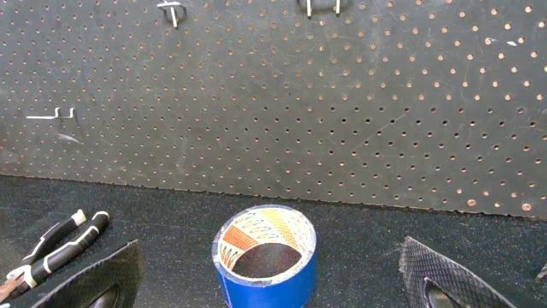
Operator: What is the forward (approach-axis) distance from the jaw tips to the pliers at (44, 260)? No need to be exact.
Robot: About 123 millimetres.
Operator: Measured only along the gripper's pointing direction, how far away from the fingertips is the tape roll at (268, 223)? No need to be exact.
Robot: About 141 millimetres.
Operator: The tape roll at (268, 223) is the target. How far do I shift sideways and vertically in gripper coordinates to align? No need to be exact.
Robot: Left 6 millimetres and down 118 millimetres.
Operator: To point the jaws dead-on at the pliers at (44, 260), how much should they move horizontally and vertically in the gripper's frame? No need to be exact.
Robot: Left 236 millimetres and down 155 millimetres.
